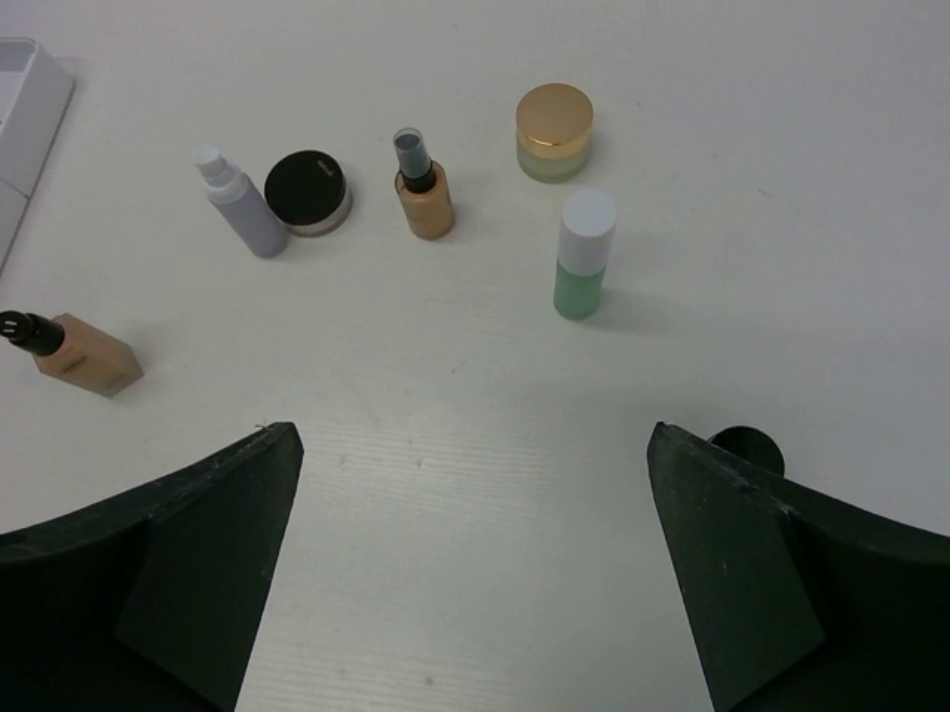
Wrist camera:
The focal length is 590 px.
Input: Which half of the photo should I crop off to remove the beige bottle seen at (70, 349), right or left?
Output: left
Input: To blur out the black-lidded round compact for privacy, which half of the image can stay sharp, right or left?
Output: right
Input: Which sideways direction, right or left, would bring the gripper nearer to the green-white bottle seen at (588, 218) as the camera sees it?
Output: right
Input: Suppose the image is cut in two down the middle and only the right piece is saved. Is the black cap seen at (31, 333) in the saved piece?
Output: no
